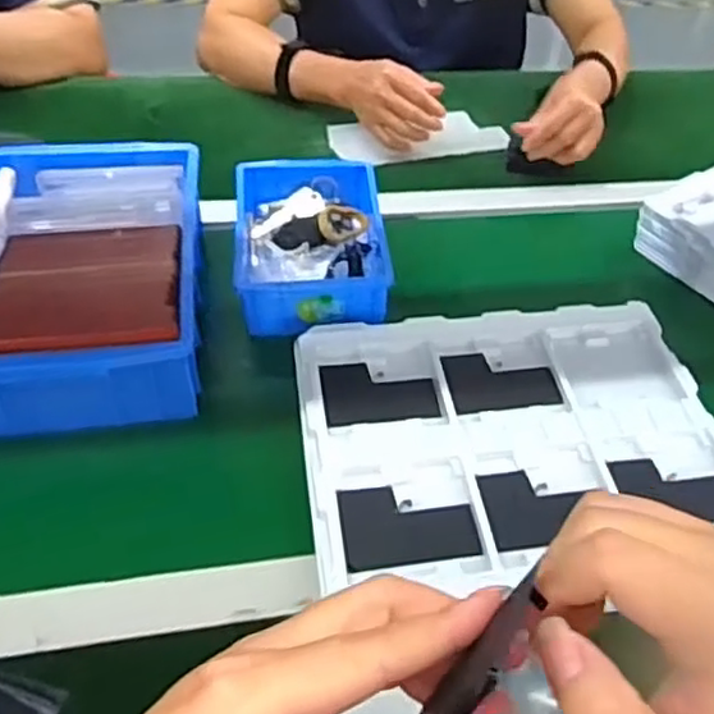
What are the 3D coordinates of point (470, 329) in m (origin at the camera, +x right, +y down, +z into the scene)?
(0.100, -0.024, 0.683)

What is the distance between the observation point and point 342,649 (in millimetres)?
214

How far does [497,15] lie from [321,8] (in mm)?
251

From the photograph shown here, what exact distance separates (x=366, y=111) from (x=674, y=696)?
80.7 centimetres

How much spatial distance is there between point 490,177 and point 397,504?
525 mm

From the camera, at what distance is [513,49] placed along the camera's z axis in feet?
3.802

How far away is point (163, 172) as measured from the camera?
0.758m

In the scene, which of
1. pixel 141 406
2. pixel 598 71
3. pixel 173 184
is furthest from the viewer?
pixel 598 71

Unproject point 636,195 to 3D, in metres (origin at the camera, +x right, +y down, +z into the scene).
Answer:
(0.295, -0.171, 0.802)

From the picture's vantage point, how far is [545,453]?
581 millimetres

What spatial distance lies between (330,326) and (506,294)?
589 mm

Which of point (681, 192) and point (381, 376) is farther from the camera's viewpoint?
point (681, 192)

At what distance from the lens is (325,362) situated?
65.6 centimetres

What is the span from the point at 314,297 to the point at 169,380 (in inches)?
5.88

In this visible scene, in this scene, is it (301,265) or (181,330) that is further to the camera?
(301,265)

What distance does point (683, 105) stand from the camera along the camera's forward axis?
1.099 m

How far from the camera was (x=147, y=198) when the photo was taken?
73.3 centimetres

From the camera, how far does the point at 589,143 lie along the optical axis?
874mm

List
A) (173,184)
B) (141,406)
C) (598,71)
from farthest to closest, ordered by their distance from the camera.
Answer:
(598,71)
(173,184)
(141,406)

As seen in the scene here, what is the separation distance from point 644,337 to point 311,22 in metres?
0.764

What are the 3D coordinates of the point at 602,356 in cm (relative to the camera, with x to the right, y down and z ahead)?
(21.4, -0.1, 66.5)

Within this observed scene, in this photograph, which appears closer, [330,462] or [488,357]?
[330,462]

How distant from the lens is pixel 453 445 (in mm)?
586
